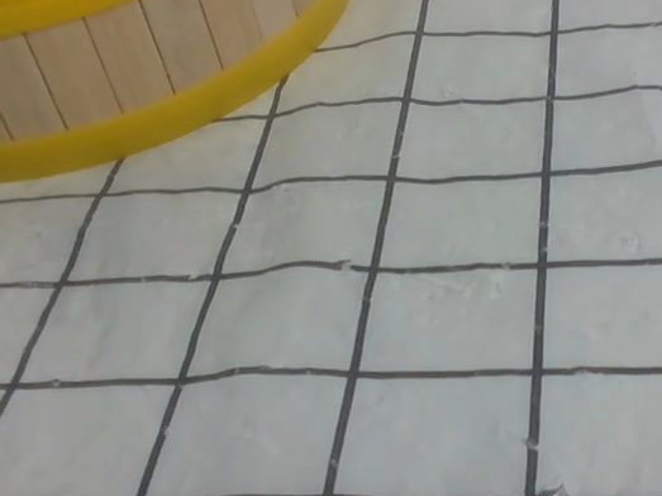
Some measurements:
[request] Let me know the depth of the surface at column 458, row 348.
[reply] 299mm
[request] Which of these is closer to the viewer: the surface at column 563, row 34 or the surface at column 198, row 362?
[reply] the surface at column 198, row 362
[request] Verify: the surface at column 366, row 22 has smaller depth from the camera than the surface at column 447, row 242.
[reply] nope
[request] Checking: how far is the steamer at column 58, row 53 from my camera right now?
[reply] 374mm
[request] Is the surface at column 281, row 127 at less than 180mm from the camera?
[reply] nope
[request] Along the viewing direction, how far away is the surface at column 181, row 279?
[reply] 344mm
